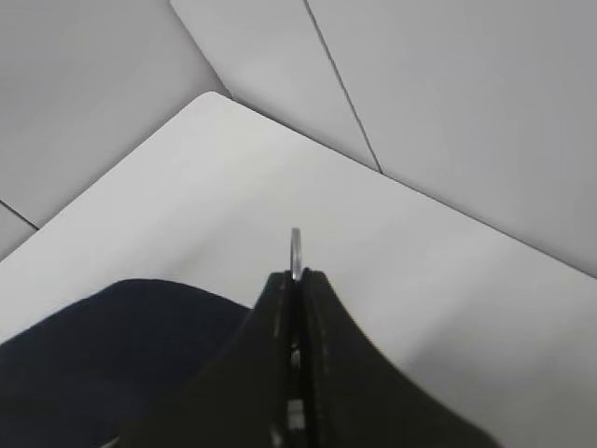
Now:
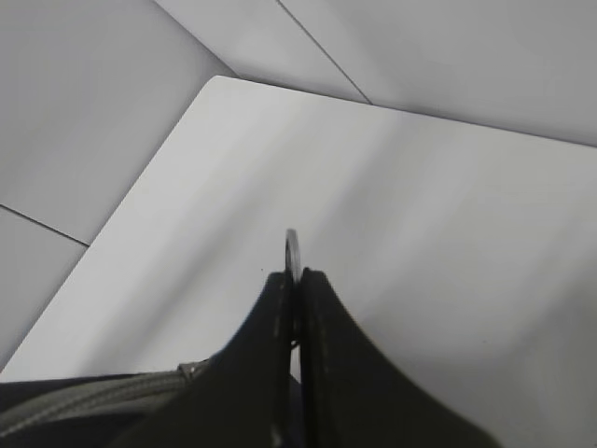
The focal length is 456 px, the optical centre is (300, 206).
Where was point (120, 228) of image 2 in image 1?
[79, 220]
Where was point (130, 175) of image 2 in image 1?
[96, 166]
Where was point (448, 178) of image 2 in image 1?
[456, 266]
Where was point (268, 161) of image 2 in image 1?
[268, 198]
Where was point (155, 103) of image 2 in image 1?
[142, 101]
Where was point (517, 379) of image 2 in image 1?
out of view
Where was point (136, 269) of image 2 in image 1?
[99, 270]
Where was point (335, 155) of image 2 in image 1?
[343, 212]
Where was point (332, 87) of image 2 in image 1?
[345, 146]
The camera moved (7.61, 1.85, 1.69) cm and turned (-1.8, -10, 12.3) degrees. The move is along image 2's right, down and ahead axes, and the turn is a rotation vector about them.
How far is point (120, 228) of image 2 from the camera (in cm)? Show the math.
In image 1: (79, 220)
Lens distortion: small
With the camera's turn undone = (79, 220) rotated by (1.8, 10, -12.3) degrees = (176, 241)
Disparity in x = 176 − 120 = 56 px
Pixels from centre = 176 − 300 = -124 px
Depth = (focal length × move right − pixels from centre × move ahead) ÷ disparity = (456 × 7.61 − (-124) × 1.69) ÷ 56 = (3470.16 − (-209.56)) ÷ 56 = 3679.72 ÷ 56 = 65.7 cm
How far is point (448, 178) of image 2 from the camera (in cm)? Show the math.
In image 1: (456, 266)
Lens distortion: small
With the camera's turn undone = (456, 266) rotated by (1.8, 10, -12.3) degrees = (559, 210)
Disparity in x = 559 − 448 = 111 px
Pixels from centre = 559 − 300 = 259 px
Depth = (focal length × move right − pixels from centre × move ahead) ÷ disparity = (456 × 7.61 − 259 × 1.69) ÷ 111 = (3470.16 − 437.71) ÷ 111 = 3032.45 ÷ 111 = 27.3 cm
